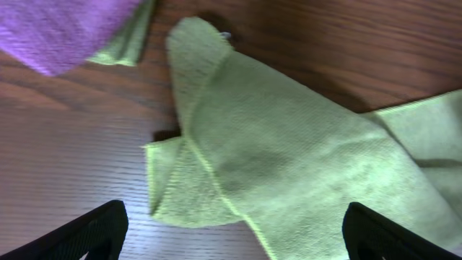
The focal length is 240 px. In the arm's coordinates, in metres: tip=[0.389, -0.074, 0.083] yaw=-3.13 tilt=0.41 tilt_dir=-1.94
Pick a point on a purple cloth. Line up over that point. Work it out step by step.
Purple cloth: pixel (55, 31)
Going straight down, the gripper lands at: (213, 165)
Offset right in the image ≈ -0.079 m
Offset up in the image ≈ 0.078 m
Image right, in the arm's axes = (cos(yaw), sin(yaw)) = (cos(-3.13), sin(-3.13)) = (-1.000, -0.012)
Image up, in the arm's axes = (-sin(yaw), cos(yaw)) = (0.012, -1.000)
Move = offset right × image right + offset up × image up = -0.079 × (-1.000, -0.012) + 0.078 × (0.012, -1.000) = (0.080, -0.077) m
New position = tip + move = (0.389, -0.074) + (0.080, -0.077) = (0.469, -0.151) m
Length of the move = √(0.080² + (-0.077)²) = 0.111 m
Lined up before the move (within 0.02 m)? 0.111 ≥ 0.02, so no
